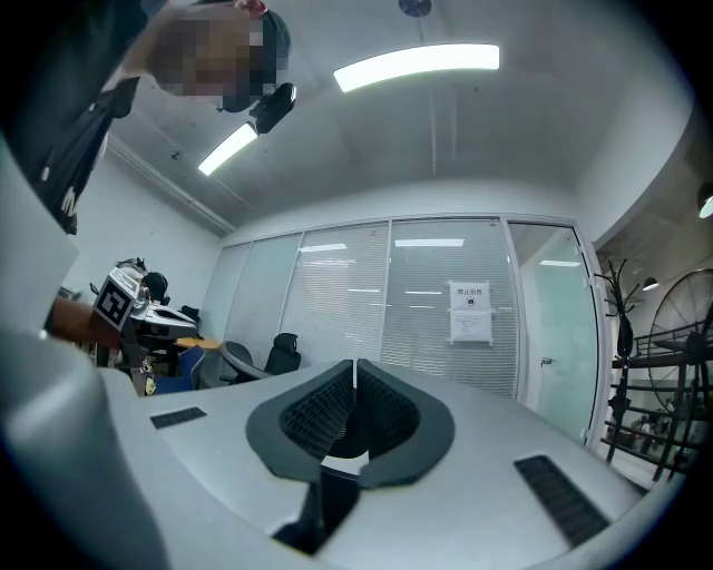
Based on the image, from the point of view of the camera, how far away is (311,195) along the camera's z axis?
2.312 meters

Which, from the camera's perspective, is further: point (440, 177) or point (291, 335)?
point (440, 177)

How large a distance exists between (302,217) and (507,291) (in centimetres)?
245.2

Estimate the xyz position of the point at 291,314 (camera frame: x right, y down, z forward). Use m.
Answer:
(-0.708, 0.332, 1.702)

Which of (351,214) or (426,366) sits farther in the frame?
(351,214)

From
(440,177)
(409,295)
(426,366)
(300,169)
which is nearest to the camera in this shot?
(426,366)

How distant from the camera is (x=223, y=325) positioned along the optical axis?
207.2cm

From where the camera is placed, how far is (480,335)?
1.075m

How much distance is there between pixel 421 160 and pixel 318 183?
5.057 feet

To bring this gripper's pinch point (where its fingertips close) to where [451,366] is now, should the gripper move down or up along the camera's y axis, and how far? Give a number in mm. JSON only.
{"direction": "down", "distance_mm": 567}

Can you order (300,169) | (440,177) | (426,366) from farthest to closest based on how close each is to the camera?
(300,169) → (440,177) → (426,366)

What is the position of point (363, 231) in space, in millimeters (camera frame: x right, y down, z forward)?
(60, -556, 1742)

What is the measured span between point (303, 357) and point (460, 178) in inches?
99.78

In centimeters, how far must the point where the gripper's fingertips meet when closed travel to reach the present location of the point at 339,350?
141.1

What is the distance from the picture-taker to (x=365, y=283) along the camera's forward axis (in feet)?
5.034

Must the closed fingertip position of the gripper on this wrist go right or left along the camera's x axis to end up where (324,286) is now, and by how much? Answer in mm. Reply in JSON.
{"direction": "left", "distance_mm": 329}

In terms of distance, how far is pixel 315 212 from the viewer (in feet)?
6.978

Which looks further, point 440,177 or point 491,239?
point 440,177

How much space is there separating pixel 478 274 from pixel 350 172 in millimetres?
2138

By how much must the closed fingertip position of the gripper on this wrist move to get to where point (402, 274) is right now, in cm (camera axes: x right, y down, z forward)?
(39.7, -13.0, 133.7)

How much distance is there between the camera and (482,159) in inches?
60.13

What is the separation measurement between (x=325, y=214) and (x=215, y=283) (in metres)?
2.407

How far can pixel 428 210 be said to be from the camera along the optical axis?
1564 millimetres

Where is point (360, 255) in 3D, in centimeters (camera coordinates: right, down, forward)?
(2.3, -27.6, 165.5)

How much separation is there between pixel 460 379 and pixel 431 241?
117.3 cm

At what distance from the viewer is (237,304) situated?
2.090m

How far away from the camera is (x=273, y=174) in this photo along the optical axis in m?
2.509
